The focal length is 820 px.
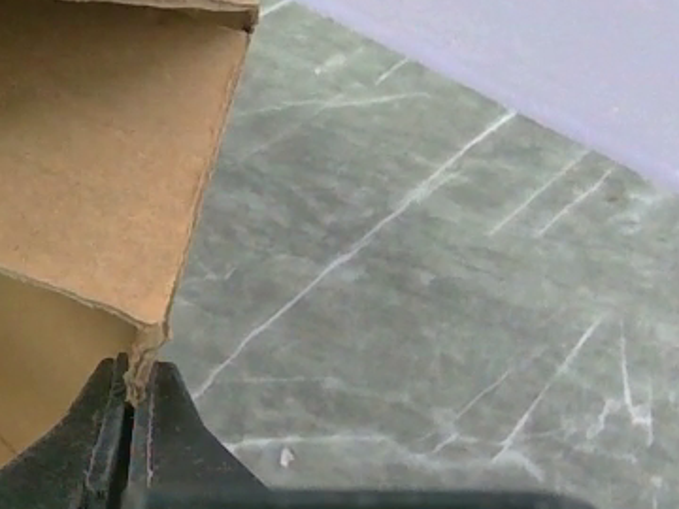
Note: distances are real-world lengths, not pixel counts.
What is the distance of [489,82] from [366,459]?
0.801 feet

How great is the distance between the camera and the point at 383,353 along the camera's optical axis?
40.8 centimetres

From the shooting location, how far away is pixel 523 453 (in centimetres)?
40.1

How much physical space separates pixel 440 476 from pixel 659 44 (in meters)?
0.247

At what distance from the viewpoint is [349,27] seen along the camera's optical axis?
51.2 cm

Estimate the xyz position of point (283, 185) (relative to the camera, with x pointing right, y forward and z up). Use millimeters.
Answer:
(-32, 444, 37)

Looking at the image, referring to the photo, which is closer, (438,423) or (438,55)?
(438,423)

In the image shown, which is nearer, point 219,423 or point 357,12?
point 219,423

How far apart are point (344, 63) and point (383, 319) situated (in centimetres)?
16.6

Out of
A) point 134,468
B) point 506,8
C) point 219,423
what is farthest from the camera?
point 506,8

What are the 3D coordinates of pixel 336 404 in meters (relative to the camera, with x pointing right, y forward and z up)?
(-0.003, 0.389, -0.070)

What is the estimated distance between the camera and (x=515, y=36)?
1.588 ft

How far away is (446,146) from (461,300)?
0.320 ft

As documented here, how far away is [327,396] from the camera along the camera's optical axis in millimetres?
390

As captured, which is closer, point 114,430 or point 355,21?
point 114,430

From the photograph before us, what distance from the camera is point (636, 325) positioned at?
17.86 inches

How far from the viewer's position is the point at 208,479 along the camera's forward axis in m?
0.085

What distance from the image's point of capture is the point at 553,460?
0.404 meters

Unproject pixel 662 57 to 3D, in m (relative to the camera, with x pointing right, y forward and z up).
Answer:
(0.160, 0.460, 0.100)

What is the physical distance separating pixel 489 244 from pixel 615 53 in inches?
4.73

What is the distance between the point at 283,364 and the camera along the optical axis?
1.287 ft

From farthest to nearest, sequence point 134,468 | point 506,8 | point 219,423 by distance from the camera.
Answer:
1. point 506,8
2. point 219,423
3. point 134,468

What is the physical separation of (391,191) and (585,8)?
134 millimetres
